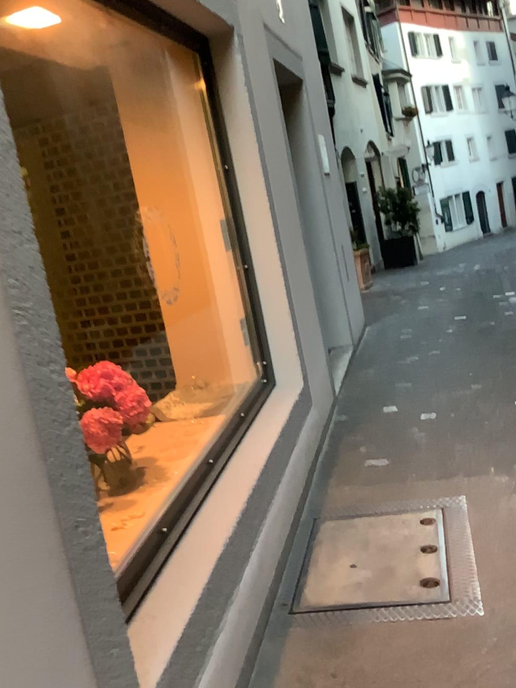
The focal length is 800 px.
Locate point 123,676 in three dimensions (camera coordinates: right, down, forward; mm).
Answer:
(-254, 625, 1543)

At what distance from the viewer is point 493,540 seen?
2.81 metres

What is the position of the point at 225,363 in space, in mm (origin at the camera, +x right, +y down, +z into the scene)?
(-161, 95, 3930)

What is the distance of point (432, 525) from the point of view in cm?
301

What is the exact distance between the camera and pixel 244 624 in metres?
2.33

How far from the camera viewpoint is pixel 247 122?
3762 mm

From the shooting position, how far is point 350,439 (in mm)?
4182

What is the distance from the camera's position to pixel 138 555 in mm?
2200

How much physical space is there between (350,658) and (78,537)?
114 cm

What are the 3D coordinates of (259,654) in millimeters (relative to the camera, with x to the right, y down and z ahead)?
(3, 893, 2370)

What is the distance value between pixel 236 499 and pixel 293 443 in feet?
2.70

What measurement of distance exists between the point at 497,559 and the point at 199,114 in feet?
7.59

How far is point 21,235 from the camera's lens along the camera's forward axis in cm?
140

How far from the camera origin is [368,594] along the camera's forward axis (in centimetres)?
261

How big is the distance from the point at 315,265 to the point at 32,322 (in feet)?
11.8

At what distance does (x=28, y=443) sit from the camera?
4.39 ft

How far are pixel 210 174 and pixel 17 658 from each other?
2.87 metres

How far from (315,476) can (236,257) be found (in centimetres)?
110
